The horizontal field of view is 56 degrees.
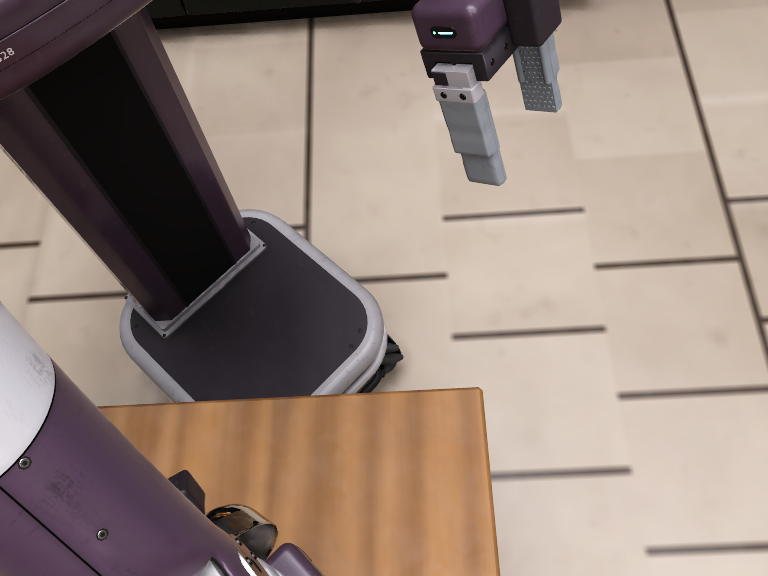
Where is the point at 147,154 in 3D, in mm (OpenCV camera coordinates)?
(-342, -193, 1048)

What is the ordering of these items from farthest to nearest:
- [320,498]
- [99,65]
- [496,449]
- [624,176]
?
[624,176] → [496,449] → [99,65] → [320,498]

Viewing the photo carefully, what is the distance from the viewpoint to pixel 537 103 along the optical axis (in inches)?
22.23

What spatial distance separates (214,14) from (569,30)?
98.4 centimetres

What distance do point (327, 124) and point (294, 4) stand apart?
0.342 meters

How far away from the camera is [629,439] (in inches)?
57.85

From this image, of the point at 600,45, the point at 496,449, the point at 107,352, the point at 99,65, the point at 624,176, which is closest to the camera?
the point at 99,65

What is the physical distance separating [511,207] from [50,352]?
1.119 m

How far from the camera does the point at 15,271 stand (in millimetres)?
1747

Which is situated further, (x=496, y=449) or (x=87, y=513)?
(x=496, y=449)

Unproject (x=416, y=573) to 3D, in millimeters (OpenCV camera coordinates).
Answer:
(31, 274, 694)

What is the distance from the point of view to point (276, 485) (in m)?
0.740

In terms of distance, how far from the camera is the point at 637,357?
1.545 m

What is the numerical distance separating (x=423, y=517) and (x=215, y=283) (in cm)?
80.4

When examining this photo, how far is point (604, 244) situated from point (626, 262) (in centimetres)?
6.5

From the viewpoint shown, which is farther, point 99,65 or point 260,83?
point 260,83

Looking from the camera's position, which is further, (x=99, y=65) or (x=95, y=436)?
(x=99, y=65)

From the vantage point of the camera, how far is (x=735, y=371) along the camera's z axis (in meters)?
1.517

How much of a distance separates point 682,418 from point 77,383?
1299 millimetres

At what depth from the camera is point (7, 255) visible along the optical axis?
5.804 feet

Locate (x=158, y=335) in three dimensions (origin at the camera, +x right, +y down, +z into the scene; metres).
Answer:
(-0.428, 0.090, 1.372)

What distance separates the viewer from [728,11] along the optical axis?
195.9 cm

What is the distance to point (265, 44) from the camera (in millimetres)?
2022
